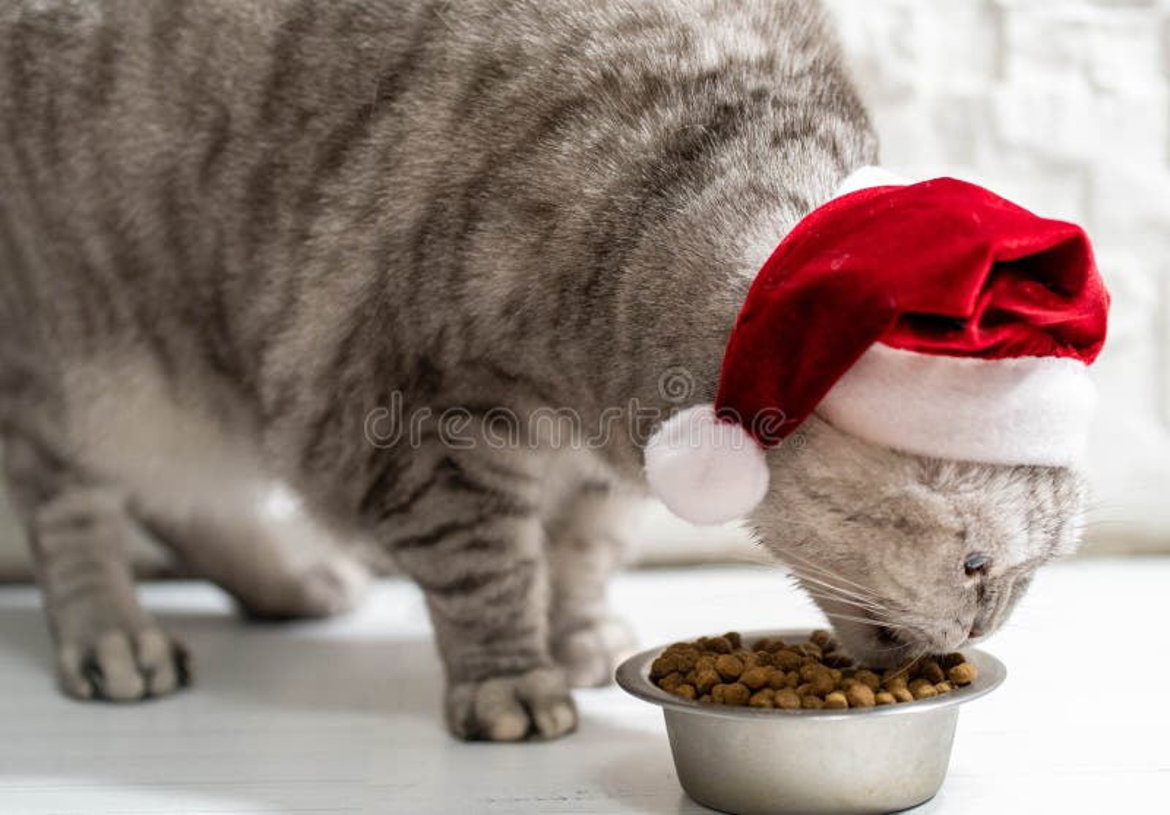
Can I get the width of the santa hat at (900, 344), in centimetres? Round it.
approximately 9 centimetres

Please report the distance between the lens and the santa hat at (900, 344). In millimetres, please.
approximately 675 millimetres

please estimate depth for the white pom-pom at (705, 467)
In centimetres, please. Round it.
approximately 72 centimetres

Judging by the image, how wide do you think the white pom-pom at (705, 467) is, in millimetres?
approximately 42 millimetres

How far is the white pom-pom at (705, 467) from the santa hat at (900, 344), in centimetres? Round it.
approximately 8 centimetres

